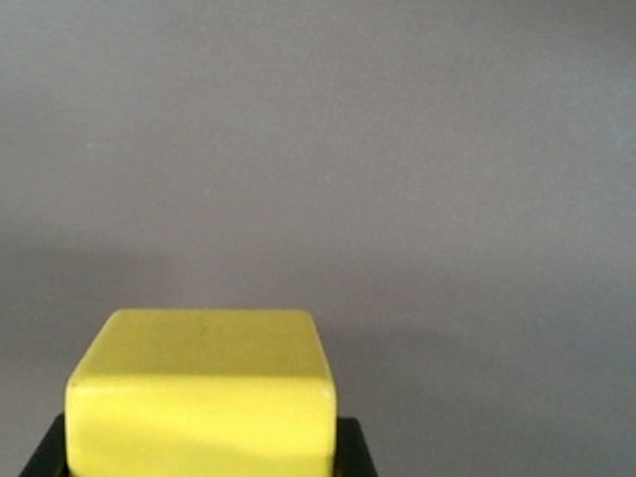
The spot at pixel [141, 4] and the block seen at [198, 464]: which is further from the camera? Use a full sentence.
Given the spot at pixel [141, 4] and the block seen at [198, 464], the farther one from the lens is the spot at pixel [141, 4].
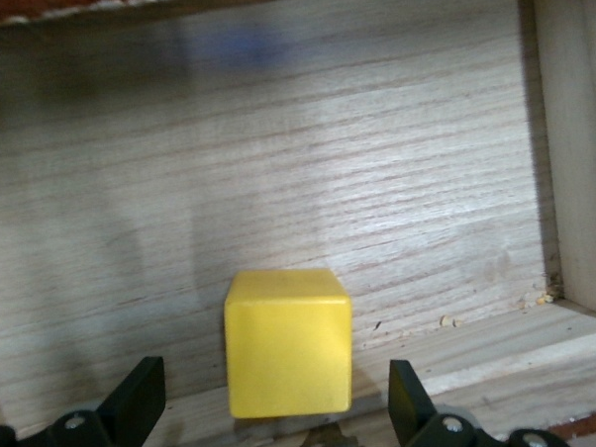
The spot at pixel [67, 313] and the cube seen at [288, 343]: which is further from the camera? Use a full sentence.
Given the spot at pixel [67, 313] and the cube seen at [288, 343], the farther one from the lens is the spot at pixel [67, 313].
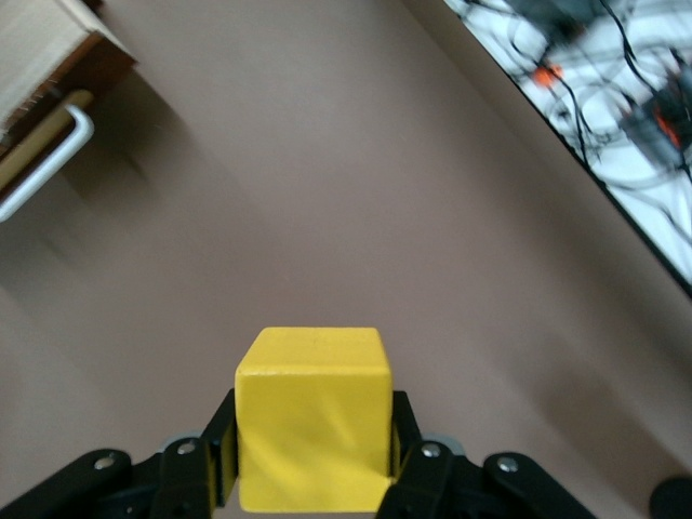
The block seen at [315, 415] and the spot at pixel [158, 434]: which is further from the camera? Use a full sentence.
Given the block seen at [315, 415] and the spot at pixel [158, 434], the farther one from the lens is the spot at pixel [158, 434].
